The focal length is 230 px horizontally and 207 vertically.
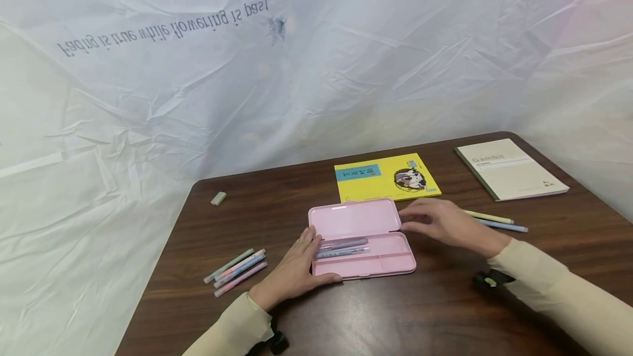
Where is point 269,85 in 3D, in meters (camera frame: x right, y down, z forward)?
(-0.107, -0.236, 0.537)

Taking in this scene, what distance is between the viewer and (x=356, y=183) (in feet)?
2.026

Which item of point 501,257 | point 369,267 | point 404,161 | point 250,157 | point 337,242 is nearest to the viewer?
point 501,257

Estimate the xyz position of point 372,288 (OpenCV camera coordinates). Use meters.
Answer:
(0.106, 0.233, 0.429)

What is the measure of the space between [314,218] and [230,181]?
352 mm

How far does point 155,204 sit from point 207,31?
1.491ft

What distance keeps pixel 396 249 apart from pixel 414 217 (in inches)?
3.16

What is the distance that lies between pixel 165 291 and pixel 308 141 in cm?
51.4

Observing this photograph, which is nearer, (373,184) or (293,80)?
(293,80)

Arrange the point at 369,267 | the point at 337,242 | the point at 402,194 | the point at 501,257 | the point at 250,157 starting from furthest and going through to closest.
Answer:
the point at 250,157 → the point at 402,194 → the point at 337,242 → the point at 369,267 → the point at 501,257

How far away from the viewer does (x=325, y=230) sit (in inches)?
20.34

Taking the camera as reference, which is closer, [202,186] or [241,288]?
[241,288]

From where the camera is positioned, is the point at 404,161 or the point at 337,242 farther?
the point at 404,161

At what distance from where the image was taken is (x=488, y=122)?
638 millimetres

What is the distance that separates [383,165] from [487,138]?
320 mm

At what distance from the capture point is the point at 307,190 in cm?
64.0

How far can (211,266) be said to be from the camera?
1.696ft

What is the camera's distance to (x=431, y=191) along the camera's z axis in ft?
1.815

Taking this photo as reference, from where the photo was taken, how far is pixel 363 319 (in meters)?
0.395

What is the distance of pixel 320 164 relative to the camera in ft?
2.311

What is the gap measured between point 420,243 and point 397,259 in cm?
6.5

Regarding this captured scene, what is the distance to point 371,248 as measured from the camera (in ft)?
1.555

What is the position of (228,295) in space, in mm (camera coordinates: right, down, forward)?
(-178, 271, 467)
